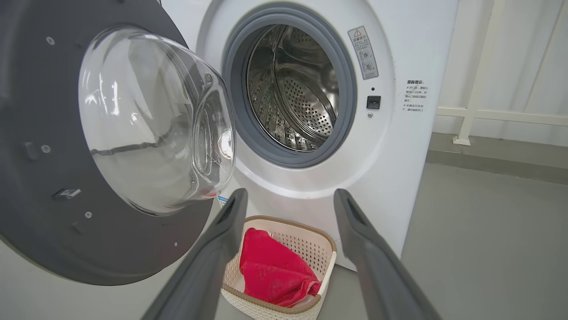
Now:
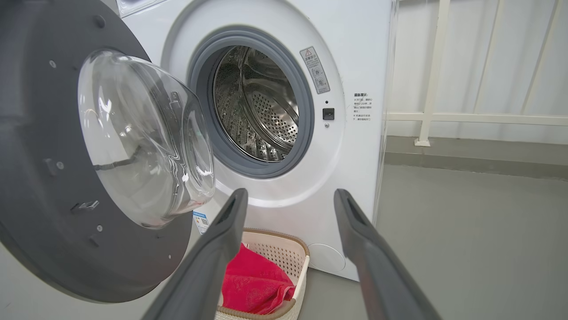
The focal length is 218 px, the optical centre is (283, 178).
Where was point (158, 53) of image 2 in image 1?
[195, 32]
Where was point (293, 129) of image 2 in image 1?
[325, 118]
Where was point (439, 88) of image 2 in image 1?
[486, 82]
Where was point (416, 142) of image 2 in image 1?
[455, 140]
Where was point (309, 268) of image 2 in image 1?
[336, 265]
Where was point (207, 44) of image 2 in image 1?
[246, 22]
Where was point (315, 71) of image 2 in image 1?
[363, 54]
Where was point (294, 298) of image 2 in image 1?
[320, 293]
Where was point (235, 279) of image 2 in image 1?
[258, 267]
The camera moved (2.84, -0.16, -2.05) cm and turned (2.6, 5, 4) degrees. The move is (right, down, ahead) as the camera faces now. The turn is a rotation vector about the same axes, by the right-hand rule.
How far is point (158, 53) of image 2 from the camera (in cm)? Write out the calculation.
In image 1: (195, 32)
Lens distortion: small
Corrected for the turn = (195, 32) rotated by (-2.6, -5, -4) degrees = (165, 47)
Disparity in x = 165 - 158 = 7 px, too small to triangulate
Depth ≈ 49.9 cm
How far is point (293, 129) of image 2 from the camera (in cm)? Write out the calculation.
In image 1: (325, 118)
Lens distortion: small
Corrected for the turn = (325, 118) rotated by (-2.6, -5, -4) degrees = (301, 127)
Disparity in x = 301 - 293 = 8 px, too small to triangulate
Depth ≈ 84.1 cm
